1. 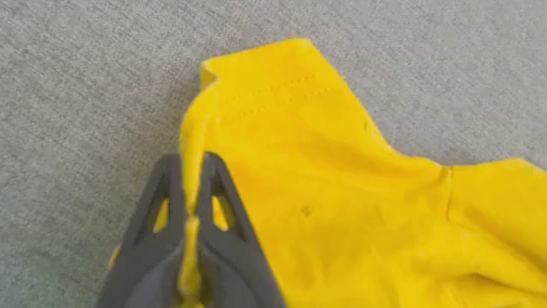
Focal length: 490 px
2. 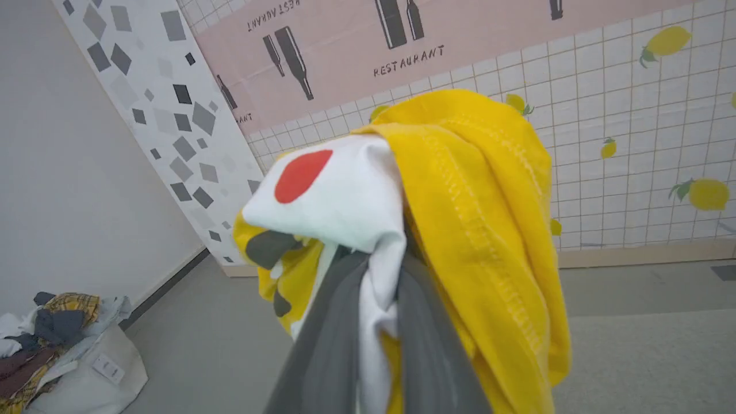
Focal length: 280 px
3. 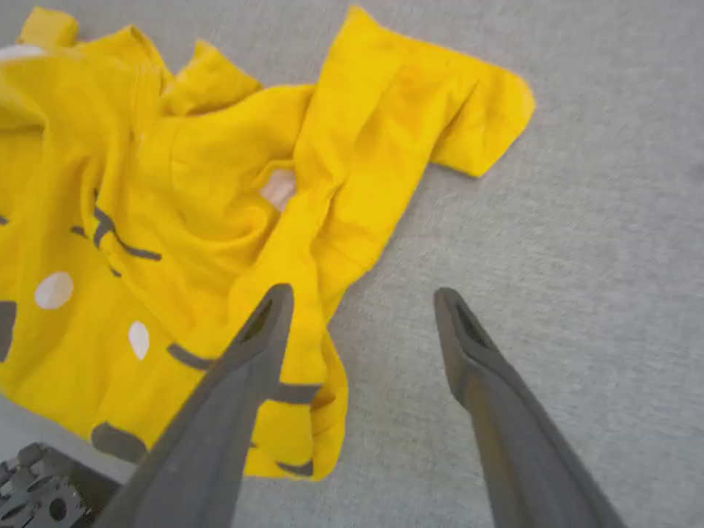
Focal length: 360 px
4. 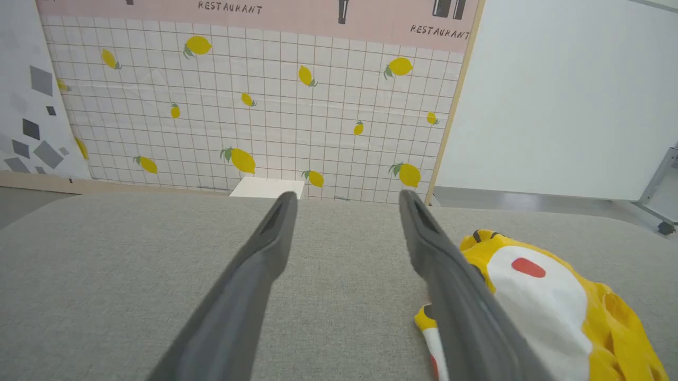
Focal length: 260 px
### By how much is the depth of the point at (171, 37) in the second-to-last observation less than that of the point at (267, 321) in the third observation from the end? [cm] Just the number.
81.3

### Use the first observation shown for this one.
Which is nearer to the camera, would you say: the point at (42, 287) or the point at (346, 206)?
point at (42, 287)

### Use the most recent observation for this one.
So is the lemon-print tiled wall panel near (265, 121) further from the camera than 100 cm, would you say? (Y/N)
N

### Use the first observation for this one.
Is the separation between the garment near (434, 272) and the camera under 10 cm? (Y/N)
N

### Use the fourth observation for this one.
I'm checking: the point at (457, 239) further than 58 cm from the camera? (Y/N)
N

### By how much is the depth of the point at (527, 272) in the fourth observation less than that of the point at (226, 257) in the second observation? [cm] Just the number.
109.4

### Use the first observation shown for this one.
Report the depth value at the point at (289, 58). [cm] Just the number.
16.6

